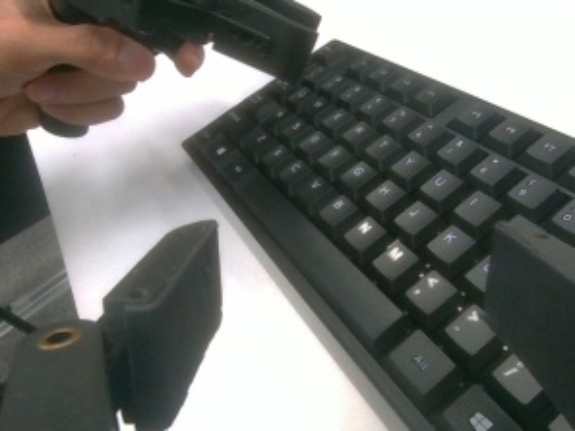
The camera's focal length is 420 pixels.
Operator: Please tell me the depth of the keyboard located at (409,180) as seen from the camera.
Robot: 0.180 metres
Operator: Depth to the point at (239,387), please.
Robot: 0.170 metres
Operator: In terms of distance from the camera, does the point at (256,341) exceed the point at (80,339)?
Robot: yes
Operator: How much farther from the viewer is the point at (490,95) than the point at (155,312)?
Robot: 0.160 metres
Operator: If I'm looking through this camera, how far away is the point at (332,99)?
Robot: 0.241 metres
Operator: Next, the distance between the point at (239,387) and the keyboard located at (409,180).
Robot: 0.112 metres
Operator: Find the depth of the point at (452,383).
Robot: 0.127 metres
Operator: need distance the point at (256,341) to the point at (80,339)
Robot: 0.121 metres
